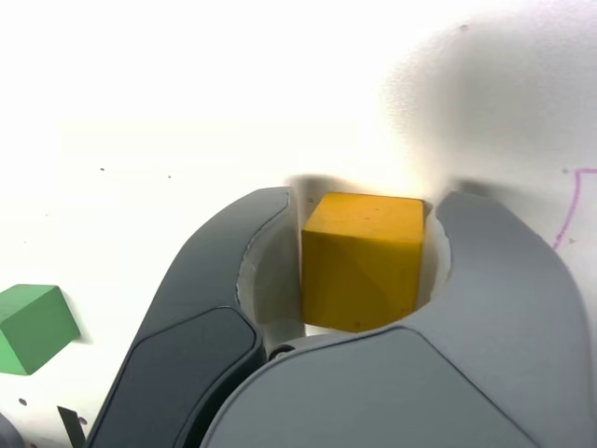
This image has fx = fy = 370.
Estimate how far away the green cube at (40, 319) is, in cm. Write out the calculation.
Actual size ~ 5.1 cm
Opposite edges: (40, 285), (40, 367)
Size in pixels = 367 - 285 = 82 px
Distance = focal length * actual size / size in pixels = 370 * 5.1 / 82 = 23.0 cm
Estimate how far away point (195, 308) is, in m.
0.078
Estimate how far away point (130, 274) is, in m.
0.215
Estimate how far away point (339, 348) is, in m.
0.063
